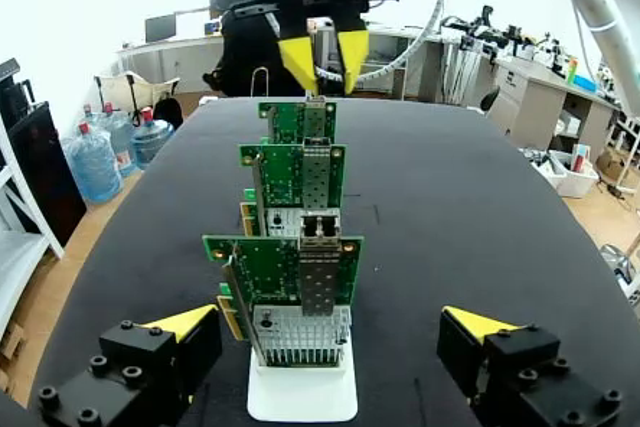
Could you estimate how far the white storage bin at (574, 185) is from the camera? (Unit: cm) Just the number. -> 165.1
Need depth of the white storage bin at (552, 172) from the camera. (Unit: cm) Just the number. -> 162.6
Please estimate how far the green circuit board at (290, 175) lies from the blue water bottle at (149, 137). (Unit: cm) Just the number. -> 152.9
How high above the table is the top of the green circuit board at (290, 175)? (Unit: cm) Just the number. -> 14.9
